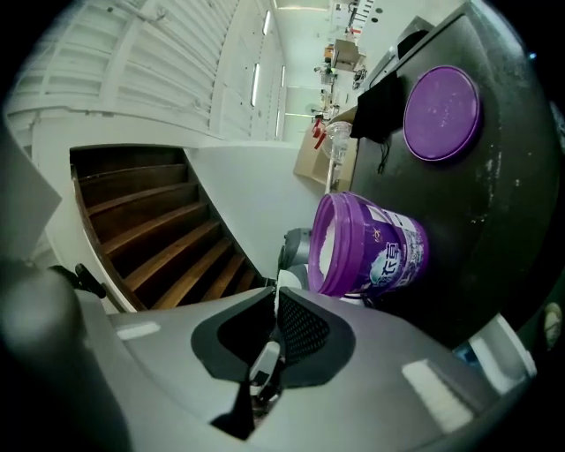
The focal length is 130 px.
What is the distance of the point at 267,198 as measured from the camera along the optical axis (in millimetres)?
1485

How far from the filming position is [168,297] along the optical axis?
744mm

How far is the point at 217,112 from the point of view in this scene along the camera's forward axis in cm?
168.1

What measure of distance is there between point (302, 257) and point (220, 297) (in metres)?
0.862

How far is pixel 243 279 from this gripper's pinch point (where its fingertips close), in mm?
1725

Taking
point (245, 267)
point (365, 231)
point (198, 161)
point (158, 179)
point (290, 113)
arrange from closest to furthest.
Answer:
point (365, 231) < point (158, 179) < point (198, 161) < point (245, 267) < point (290, 113)

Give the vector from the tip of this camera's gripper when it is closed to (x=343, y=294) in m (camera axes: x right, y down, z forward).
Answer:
(0.088, 0.040, 0.041)

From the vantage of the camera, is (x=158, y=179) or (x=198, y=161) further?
(x=198, y=161)

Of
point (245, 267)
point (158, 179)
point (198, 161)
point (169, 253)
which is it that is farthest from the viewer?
point (245, 267)

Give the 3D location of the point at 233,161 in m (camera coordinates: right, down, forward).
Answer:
(-0.530, -0.690, 1.407)

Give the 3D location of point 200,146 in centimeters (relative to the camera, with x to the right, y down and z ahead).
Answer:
(-103.4, -98.7, 146.5)

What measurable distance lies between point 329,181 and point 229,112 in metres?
2.723

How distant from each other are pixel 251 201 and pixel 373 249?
1468mm

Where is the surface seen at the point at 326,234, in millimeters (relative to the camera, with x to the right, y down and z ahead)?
(102, 28, 283)

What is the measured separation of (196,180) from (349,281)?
5.773ft

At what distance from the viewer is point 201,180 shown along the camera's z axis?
1469 mm

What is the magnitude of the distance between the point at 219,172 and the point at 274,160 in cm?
65.9

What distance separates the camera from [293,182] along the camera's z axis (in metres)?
1.415

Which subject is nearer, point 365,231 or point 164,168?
point 365,231

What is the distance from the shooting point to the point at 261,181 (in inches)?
56.66

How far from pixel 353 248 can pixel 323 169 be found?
1197 mm

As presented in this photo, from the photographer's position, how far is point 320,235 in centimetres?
28.7

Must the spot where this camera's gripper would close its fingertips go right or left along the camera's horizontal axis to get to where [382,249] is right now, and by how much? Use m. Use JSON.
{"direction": "right", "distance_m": 0.127}

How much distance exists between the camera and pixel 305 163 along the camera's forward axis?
1.245 m

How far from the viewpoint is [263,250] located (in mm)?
1710

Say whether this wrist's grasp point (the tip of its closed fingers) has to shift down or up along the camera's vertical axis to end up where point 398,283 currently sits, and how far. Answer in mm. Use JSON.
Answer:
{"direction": "down", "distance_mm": 35}

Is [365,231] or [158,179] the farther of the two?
[158,179]
